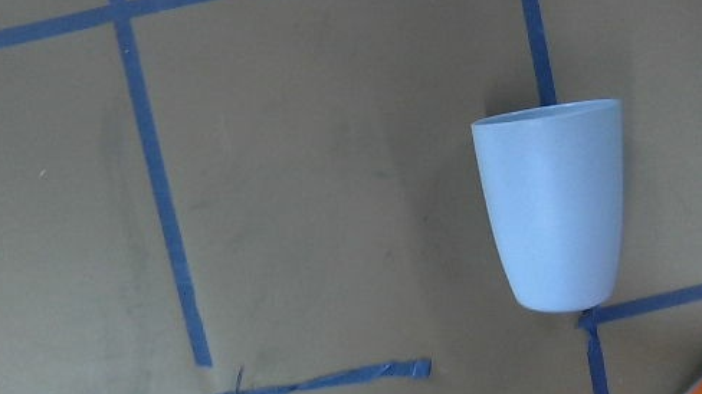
The cup — how wide is it in reality? Round it. Tell me briefly.
=> Around 7 cm, I'd say.
Measure longest side of the cup. Round it. Tell me briefly.
=> 12 cm.
